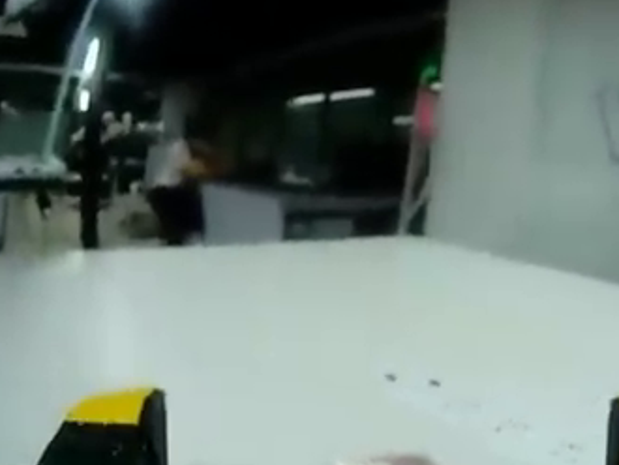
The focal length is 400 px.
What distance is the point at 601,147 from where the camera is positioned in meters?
1.85

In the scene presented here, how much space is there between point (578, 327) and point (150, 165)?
3.11 meters

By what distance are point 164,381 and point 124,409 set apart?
18.8 cm

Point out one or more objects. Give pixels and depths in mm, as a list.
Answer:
- white table (314, 332): 380 mm

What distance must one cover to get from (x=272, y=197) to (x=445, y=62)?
1.53 metres

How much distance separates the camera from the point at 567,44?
1.95 metres

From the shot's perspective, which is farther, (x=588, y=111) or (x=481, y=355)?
(x=588, y=111)

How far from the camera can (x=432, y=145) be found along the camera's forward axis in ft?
8.40

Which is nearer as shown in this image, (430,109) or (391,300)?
(391,300)

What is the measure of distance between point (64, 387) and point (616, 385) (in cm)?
44.0

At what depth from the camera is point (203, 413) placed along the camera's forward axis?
0.760 ft

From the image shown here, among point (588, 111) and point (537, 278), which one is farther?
point (588, 111)

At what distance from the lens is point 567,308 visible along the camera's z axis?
478 millimetres

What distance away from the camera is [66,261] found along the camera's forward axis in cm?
50.4

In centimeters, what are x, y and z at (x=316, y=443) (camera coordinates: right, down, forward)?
(0.0, 12.5, 21.4)

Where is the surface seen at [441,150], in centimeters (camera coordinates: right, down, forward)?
(87.3, -54.5, 252.3)

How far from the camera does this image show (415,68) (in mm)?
2816

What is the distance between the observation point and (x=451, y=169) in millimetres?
2469
